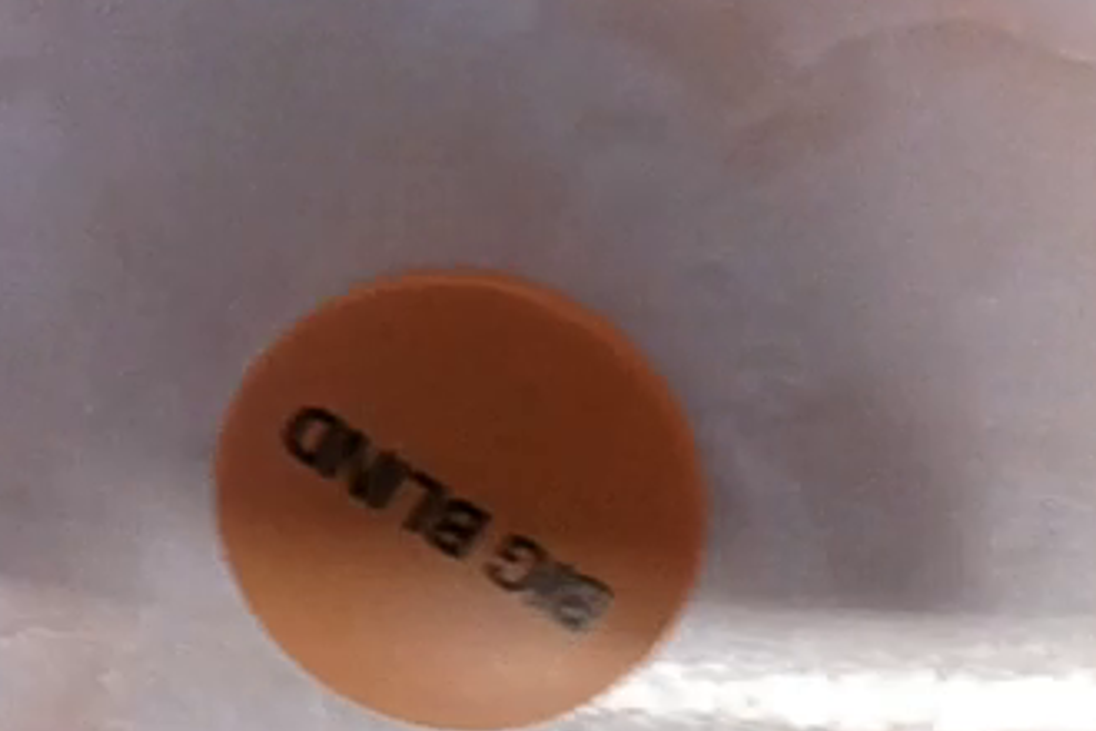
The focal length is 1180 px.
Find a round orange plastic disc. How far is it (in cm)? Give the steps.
Pixel: (463, 500)
Opposite edges: (319, 312), (602, 690)
Size in pixels = √((602 - 319)² + (690 - 312)²) = 472 px
True size ≈ 4.7 cm
Depth = focal length × true size / size in pixels = 1180 × 4.7 / 472 = 11.8 cm
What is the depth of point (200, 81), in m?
0.107
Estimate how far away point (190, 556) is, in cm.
11.8
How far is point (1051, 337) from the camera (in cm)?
10.8
